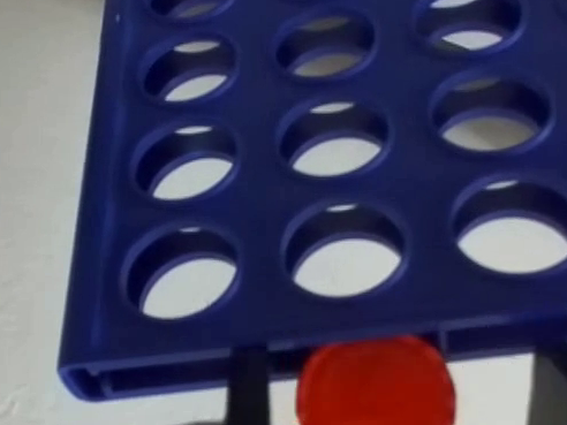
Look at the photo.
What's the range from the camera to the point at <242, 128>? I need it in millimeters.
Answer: about 201 mm
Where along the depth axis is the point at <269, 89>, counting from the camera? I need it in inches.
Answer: about 8 in
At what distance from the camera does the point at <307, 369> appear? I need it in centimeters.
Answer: about 16 cm
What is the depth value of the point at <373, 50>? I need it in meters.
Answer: about 0.21 m
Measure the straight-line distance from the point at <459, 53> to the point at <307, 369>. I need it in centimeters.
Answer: about 9 cm
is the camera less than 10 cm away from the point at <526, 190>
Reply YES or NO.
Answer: NO
